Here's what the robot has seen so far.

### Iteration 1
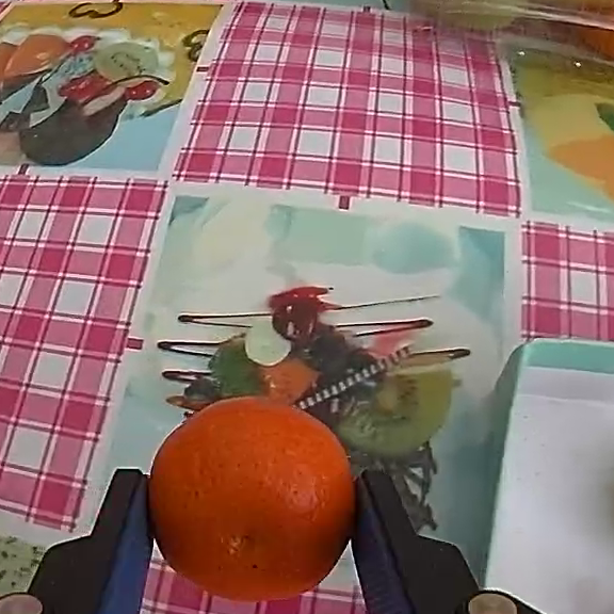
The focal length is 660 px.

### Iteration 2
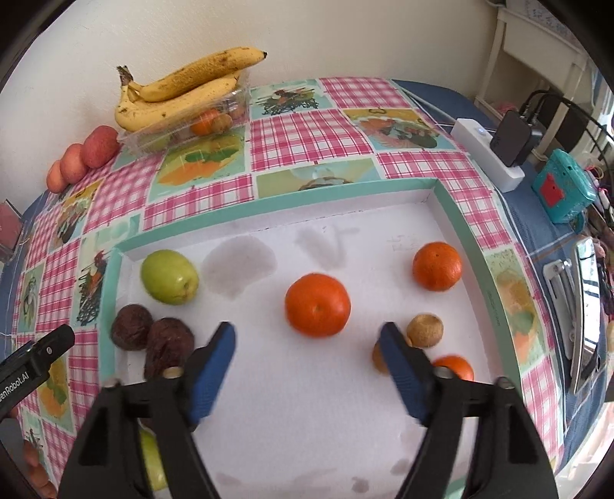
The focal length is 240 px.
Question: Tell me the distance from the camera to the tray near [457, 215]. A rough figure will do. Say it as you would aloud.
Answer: Sixteen centimetres

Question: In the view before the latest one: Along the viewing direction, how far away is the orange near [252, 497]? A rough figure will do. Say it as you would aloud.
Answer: Eleven centimetres

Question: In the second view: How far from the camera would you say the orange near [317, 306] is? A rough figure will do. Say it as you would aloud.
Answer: Thirteen centimetres

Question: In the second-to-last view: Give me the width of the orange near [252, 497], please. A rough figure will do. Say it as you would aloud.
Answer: Four centimetres

